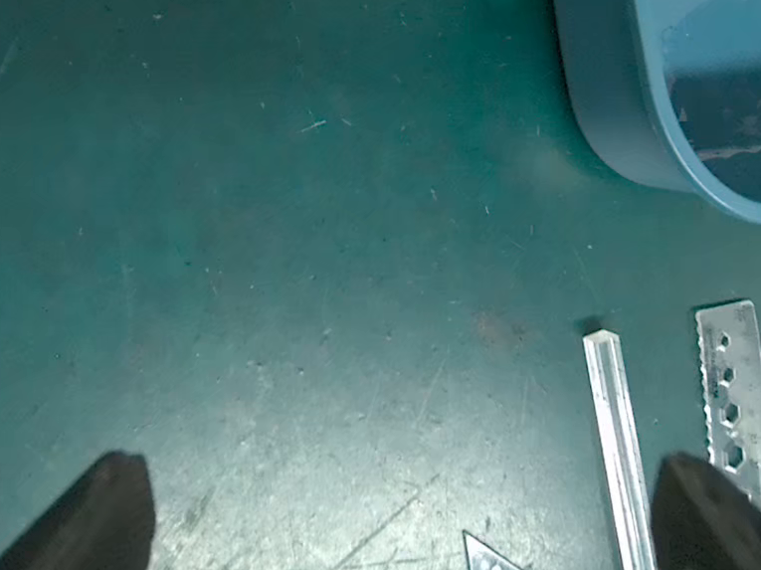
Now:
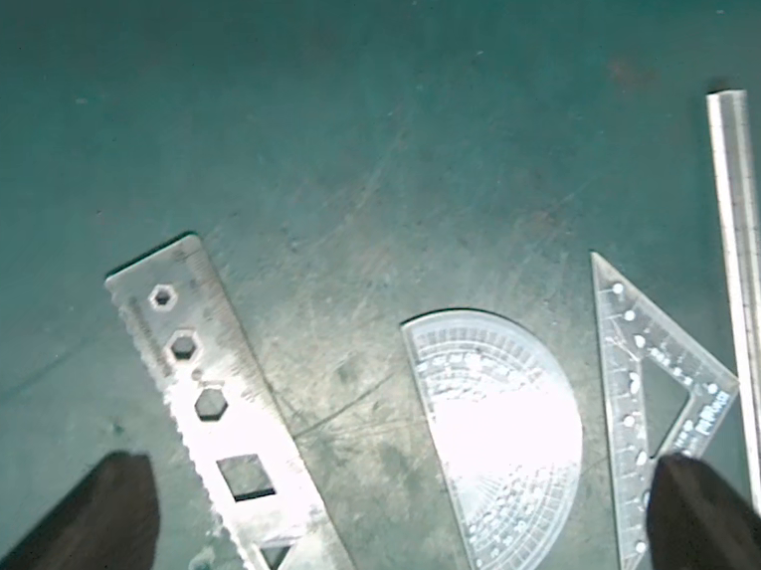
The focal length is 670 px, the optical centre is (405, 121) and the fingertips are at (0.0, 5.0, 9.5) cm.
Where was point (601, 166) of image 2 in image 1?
[472, 434]
